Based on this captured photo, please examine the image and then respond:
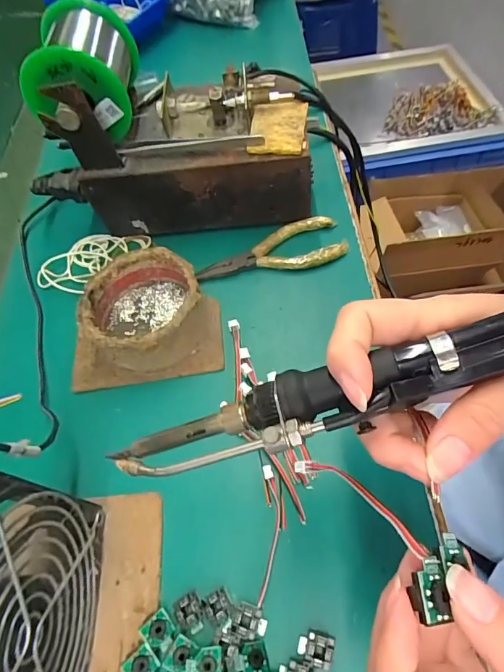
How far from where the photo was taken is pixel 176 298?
326mm

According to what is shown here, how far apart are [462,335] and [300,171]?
0.215 m

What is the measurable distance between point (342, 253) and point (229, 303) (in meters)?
0.103

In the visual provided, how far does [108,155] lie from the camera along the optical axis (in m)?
0.309

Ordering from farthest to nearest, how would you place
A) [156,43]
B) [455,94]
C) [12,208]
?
[455,94] > [156,43] > [12,208]

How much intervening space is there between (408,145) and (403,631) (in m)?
1.050

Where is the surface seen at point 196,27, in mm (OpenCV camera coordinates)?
(-72, -420, 560)

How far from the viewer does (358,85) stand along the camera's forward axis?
3.610 feet

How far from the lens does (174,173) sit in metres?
0.317

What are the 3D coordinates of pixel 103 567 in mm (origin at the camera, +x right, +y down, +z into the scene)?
(-84, 132, 245)

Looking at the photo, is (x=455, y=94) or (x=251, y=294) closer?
(x=251, y=294)

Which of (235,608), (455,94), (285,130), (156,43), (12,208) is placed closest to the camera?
(235,608)

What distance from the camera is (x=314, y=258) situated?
0.332m

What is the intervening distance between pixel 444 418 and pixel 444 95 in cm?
118.7

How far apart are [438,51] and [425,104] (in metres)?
0.311

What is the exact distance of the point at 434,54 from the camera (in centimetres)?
117.6

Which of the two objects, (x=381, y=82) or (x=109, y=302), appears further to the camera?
(x=381, y=82)

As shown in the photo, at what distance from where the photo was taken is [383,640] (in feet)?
0.392

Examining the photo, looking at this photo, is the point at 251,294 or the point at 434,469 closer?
the point at 434,469

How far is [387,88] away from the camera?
107.3 cm

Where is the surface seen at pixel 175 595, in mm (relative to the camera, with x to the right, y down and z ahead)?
(-42, 144, 235)

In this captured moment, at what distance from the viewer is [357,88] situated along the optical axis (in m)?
1.087

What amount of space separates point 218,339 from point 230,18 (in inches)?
19.11
